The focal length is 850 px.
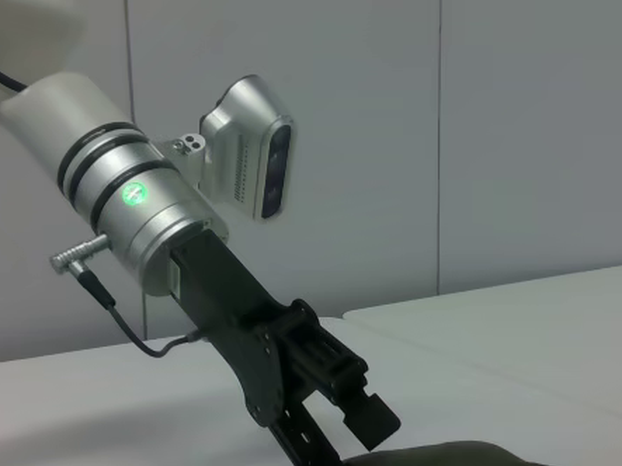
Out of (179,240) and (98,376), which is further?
(98,376)

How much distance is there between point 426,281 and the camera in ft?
3.635

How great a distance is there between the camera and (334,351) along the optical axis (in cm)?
42.2

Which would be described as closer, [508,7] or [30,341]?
[30,341]

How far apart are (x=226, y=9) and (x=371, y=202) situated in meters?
0.291

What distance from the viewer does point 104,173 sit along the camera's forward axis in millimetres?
490

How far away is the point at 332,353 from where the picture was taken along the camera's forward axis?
16.56 inches

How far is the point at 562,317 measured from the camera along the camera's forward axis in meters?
0.937

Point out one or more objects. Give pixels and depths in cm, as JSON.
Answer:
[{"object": "pale panelled wall", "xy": [538, 93], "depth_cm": 114.3}]

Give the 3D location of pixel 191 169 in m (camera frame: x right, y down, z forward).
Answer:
(-0.081, -0.043, 0.579)

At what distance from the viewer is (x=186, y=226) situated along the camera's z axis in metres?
0.471

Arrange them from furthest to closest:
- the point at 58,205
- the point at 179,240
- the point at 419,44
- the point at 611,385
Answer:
the point at 419,44
the point at 58,205
the point at 611,385
the point at 179,240

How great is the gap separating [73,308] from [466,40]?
1.901 ft

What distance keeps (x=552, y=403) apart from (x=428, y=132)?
48.9 centimetres

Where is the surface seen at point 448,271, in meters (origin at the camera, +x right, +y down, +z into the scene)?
(0.182, 0.051, 1.122)

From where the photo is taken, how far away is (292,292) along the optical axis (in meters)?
1.019

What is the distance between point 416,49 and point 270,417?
70.2 centimetres

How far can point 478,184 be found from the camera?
1122mm
